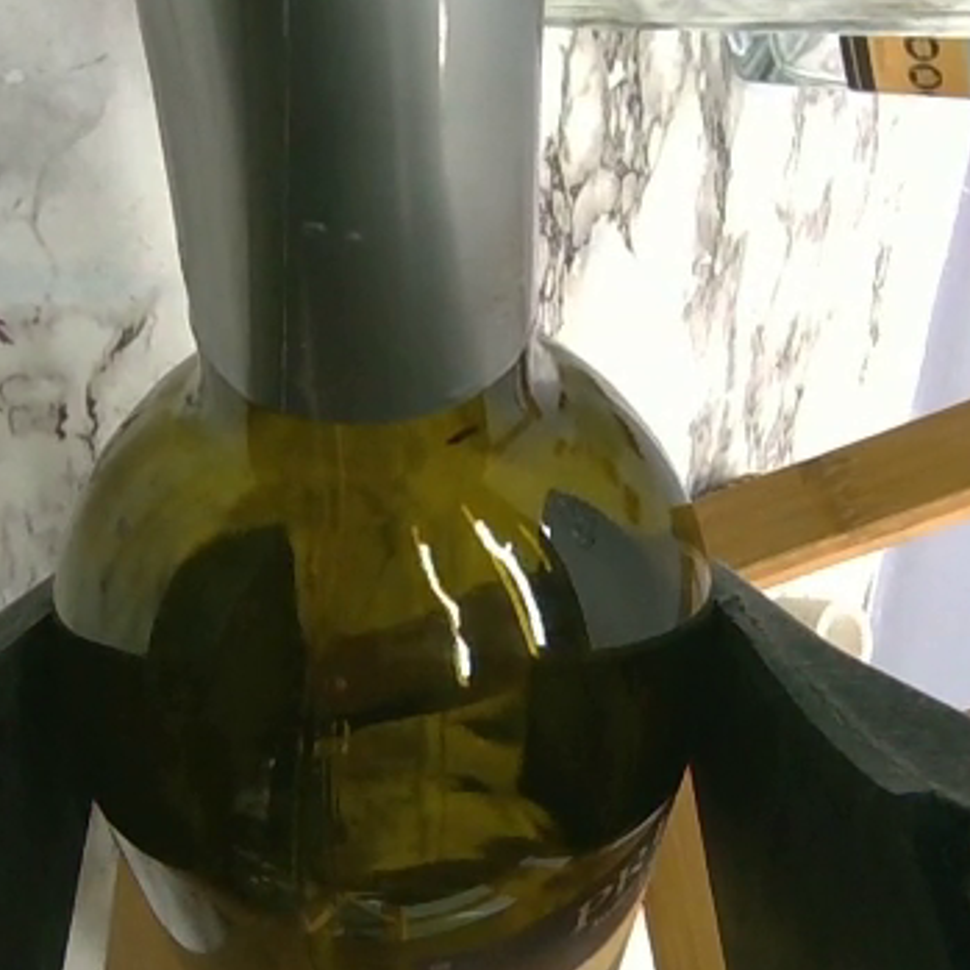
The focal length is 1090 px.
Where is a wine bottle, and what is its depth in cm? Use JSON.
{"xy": [387, 582], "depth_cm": 9.2}
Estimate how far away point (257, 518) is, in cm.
9.1
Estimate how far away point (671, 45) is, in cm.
32.8
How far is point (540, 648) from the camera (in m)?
0.097
